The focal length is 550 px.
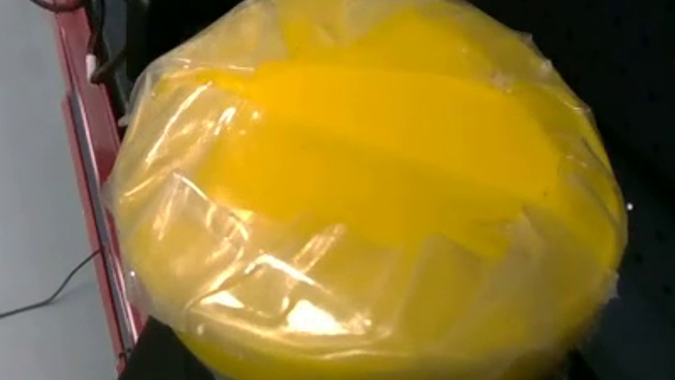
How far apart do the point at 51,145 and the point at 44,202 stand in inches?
7.58

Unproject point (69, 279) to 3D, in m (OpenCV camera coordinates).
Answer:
(-0.607, 0.205, 1.187)

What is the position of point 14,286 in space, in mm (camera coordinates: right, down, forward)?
(-725, 218, 1162)

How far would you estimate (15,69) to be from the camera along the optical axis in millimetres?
1566

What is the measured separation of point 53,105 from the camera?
1.498 meters

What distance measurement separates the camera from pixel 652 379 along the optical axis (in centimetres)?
33.0

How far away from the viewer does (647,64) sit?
1.159 ft

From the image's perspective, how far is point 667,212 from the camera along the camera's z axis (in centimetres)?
35.6

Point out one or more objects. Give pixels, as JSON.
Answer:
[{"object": "yellow lid", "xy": [372, 190]}]

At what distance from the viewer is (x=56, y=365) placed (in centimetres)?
107.7

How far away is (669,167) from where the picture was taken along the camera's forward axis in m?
0.353

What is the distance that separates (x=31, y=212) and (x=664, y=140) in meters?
1.328

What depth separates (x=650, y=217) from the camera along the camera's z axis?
0.364 m
